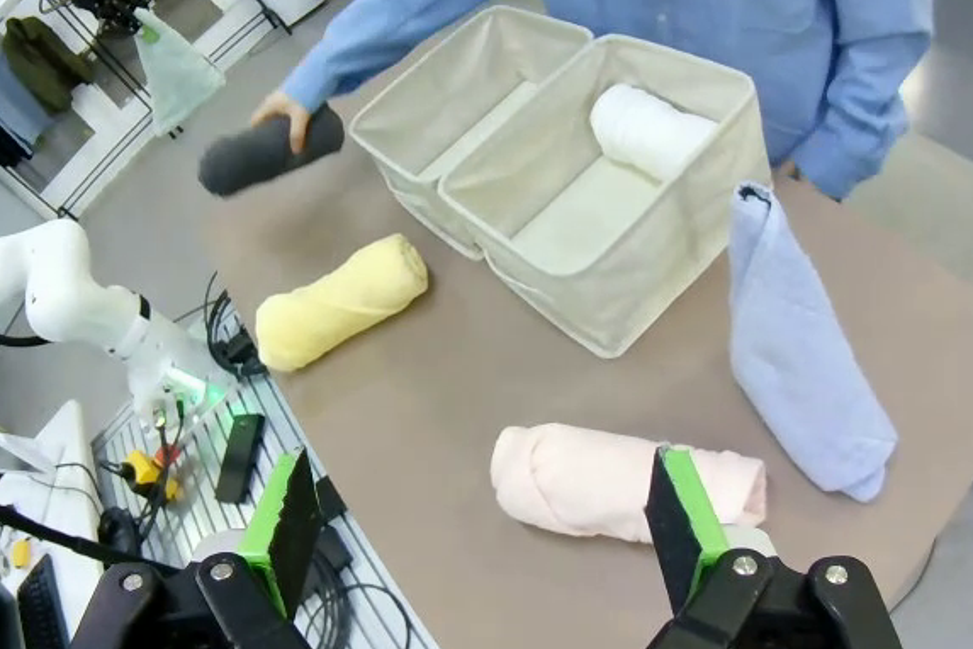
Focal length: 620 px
[request] If a hook dragged the white roll at x=641, y=131 horizontally until it lined up with the picture's centre, would it move left or right?
1: left
2: right
[reply] 1
[request] Where would you grab the dark grey roll at x=252, y=157, its left or right side, to pull it out toward the nearest side edge of the image?
1: left
2: right
[reply] 1
[request] If this image had been mistakenly mirrored left-to-right, on which side of the dark grey roll at x=252, y=157 would the white roll at x=641, y=131 appear, left or right?
1: right
2: left
[reply] 2
[request] If the photo were rotated 360 degrees, which side would the yellow roll at x=301, y=325 end up on, right or left?
1: left
2: right
[reply] 1
